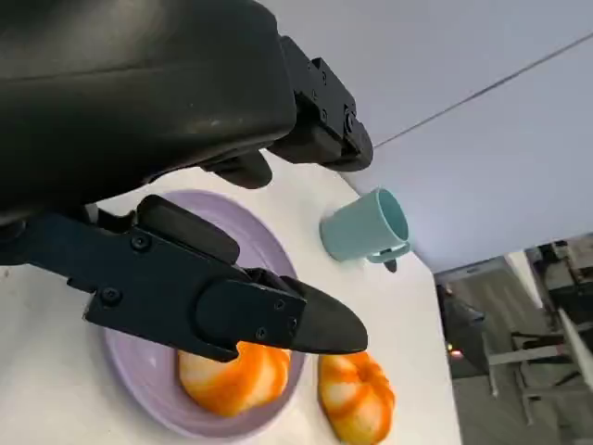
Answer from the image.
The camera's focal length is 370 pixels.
**Question:** How far from the camera would you say the point at (569, 192) is?
**Answer:** The estimated depth of the point at (569, 192) from the camera is 57.2 cm.

**Question:** distance camera the plate at (251, 250)
**Answer:** The z-distance from the camera to the plate at (251, 250) is 37.2 cm.

**Question:** What's the range from the camera to the point at (578, 40)?
**Answer:** The point at (578, 40) has a depth from the camera of 39.9 cm.

**Question:** Which of the point at (401, 94) and the point at (363, 364) is at the greater distance from the camera?
**Answer:** In this photo, of the point at (401, 94) and the point at (363, 364), the more distant one is the point at (401, 94).

**Question:** Which one is deeper in the image, the point at (368, 318) or the point at (218, 385)?
**Answer:** Seen from the camera, of the point at (218, 385) and the point at (368, 318) the further one is the point at (368, 318).

**Question:** What's the depth of the point at (397, 103) in this frame?
**Answer:** Along the camera's viewing axis, the point at (397, 103) is 50.4 cm out.

**Question:** Estimate, in the real 3D scene, the distance from the plate at (251, 250) to the point at (218, 385).
**Answer:** The estimated distance from the point at (218, 385) to the plate at (251, 250) is 14.7 cm.

**Question:** I want to know how far the point at (368, 318) is from the point at (569, 192).
**Answer:** A string stretched from the point at (368, 318) to the point at (569, 192) would measure 38.1 cm.

